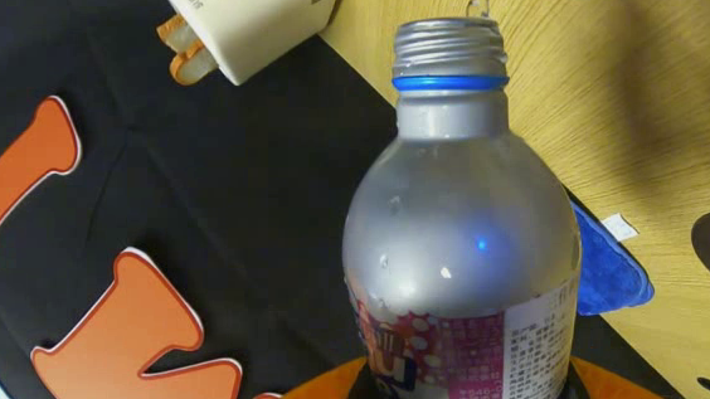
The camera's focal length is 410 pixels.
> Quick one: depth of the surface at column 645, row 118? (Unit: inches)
8.1
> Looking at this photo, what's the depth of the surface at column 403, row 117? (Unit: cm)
9.1
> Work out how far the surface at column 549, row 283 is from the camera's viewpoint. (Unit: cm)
8.0
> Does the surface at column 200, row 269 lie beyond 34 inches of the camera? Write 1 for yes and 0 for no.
0
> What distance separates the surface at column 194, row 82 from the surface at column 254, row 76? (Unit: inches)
3.4
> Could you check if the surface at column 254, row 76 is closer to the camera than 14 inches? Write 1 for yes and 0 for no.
0
